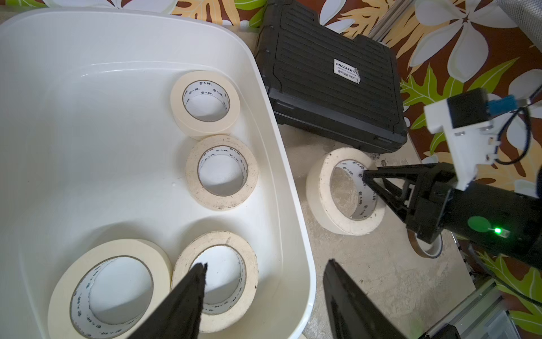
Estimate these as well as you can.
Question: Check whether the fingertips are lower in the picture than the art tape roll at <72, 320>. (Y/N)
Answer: N

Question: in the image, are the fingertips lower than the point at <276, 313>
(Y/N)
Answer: N

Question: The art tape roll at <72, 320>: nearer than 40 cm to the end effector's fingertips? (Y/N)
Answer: Y

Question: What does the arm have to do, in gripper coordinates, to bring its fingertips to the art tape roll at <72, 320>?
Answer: left by 21.3 cm, down by 14.4 cm, forward by 5.0 cm

